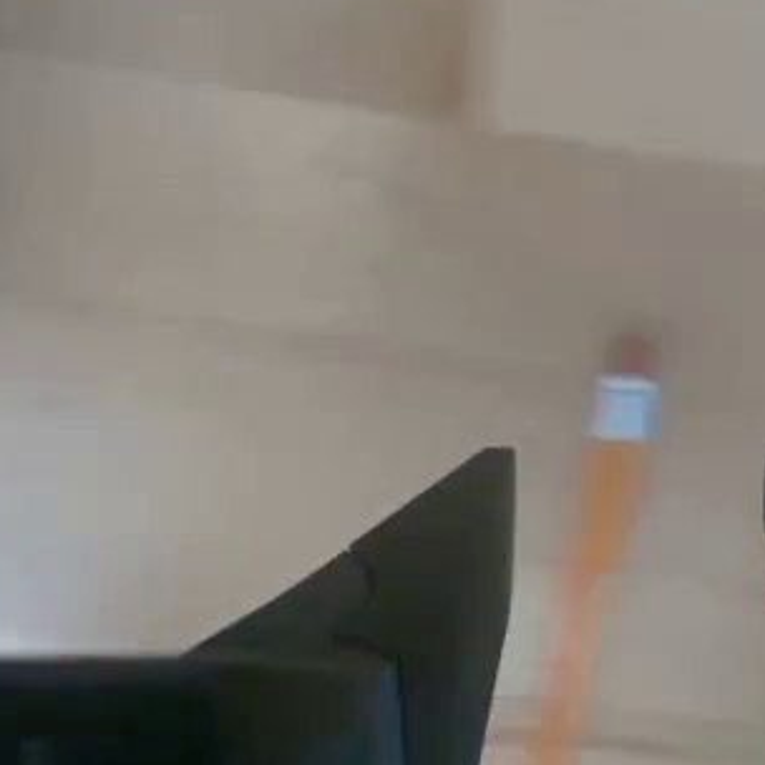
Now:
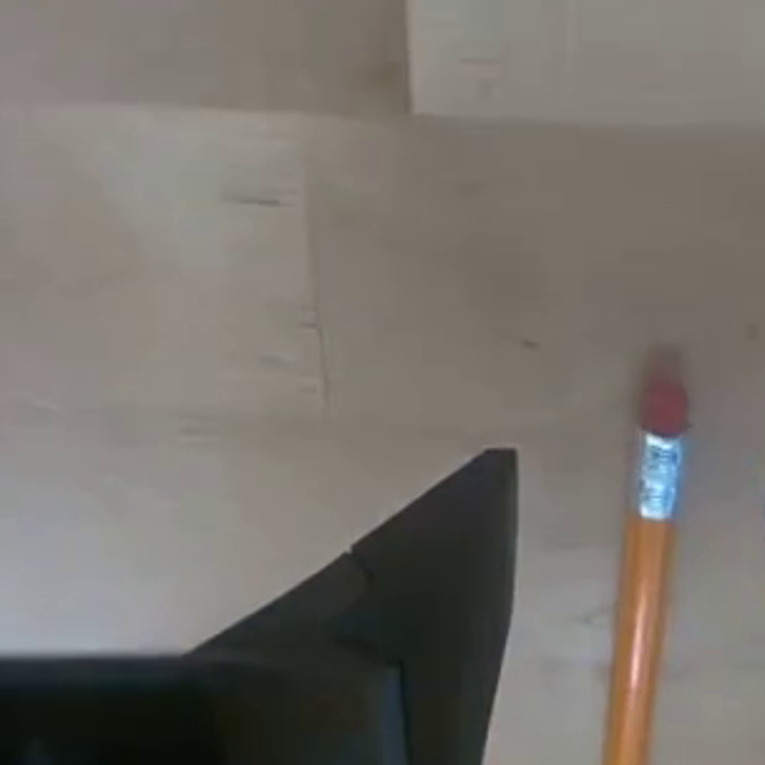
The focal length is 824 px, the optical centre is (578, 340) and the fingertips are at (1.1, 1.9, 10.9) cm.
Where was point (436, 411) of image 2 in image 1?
[450, 345]
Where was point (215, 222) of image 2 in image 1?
[305, 188]
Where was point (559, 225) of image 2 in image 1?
[565, 217]
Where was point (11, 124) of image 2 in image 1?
[164, 95]
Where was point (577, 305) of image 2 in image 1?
[572, 276]
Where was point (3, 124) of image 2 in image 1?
[159, 95]
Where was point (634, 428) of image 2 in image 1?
[608, 371]
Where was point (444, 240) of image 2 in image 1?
[476, 219]
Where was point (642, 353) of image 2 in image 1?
[619, 315]
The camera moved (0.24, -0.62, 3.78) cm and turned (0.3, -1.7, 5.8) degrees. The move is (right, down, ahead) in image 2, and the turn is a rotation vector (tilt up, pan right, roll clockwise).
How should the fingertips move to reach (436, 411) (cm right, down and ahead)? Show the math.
Same point in image 1: (450, 345)
Lens distortion: small
Without the rotation = (450, 345) rotated by (-0.3, 1.7, -5.8) degrees = (476, 361)
Shift in y = 361 - 411 = -50 px
Pixels from centre = 361 - 340 = 21 px
Depth = (focal length * move down - pixels from centre * move ahead) / shift = (824 * (-0.62) - 21 * 3.78) / (-50) = (-510.88 - 79.38) / (-50) = -590.26 / (-50) = 11.8 cm
Right of the camera = (x - centre x) * depth / focal length = (436 - 578) * 11.8 / 824 = -2.0 cm
Down from the camera = (y - centre y) * depth / focal length = (411 - 340) * 11.8 / 824 = 1.0 cm
From the fingertips = (right, down, depth) - fingertips = (-2.0, 1.0, 11.8) - (1.1, 1.9, 10.9) = (-3.1, -0.9, 0.9) cm
Between the fingers? maybe
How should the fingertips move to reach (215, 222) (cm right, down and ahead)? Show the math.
Same point in image 1: (305, 188)
Lens distortion: small
Without the rotation = (305, 188) rotated by (-0.3, 1.7, -5.8) degrees = (319, 221)
Shift in x = 319 - 215 = 104 px
Pixels from centre = 319 - 578 = -259 px
Depth = (focal length * move right - pixels from centre * move ahead) / shift = (824 * 0.24 - (-259) * 3.78) / 104 = (197.76 - (-979.02)) / 104 = 1176.78 / 104 = 11.3 cm
Right of the camera = (x - centre x) * depth / focal length = (215 - 578) * 11.3 / 824 = -5.0 cm
Down from the camera = (y - centre y) * depth / focal length = (222 - 340) * 11.3 / 824 = -1.6 cm
From the fingertips = (right, down, depth) - fingertips = (-5.0, -1.6, 11.3) - (1.1, 1.9, 10.9) = (-6.1, -3.5, 0.4) cm
Between the fingers? no
